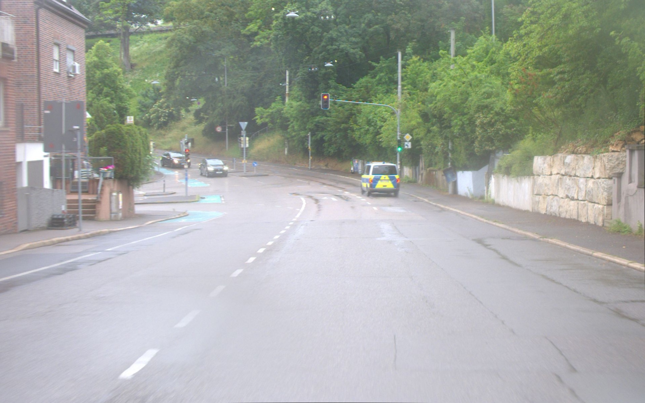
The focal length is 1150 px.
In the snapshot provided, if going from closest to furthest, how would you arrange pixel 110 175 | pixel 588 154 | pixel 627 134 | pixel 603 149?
pixel 627 134
pixel 603 149
pixel 588 154
pixel 110 175

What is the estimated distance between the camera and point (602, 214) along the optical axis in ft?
105

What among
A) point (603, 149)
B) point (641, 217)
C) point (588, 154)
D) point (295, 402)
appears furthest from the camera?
point (588, 154)

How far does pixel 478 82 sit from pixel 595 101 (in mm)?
17735

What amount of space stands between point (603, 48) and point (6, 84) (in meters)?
20.3

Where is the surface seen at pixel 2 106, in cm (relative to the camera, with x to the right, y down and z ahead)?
(-832, -237, 3008)

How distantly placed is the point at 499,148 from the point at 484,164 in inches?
152

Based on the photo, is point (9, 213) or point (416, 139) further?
point (416, 139)

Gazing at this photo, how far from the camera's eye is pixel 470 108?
61.4 m

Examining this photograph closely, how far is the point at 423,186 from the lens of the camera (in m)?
75.7

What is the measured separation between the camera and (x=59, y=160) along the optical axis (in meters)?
43.1

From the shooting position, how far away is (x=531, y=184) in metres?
44.7

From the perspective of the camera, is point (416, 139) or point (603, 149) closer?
point (603, 149)

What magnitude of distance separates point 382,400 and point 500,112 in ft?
164

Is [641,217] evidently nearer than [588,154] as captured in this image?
Yes

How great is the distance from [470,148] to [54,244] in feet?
127

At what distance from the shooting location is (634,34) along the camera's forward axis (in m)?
31.5

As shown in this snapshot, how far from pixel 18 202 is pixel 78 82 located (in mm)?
18887

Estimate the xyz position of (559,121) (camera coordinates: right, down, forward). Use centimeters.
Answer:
(993, -312, 4779)

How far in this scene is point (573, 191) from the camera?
1463 inches

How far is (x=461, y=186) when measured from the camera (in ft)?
218

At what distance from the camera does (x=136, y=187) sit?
4825 centimetres

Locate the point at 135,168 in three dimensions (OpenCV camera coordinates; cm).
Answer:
(-736, -113, 4590)
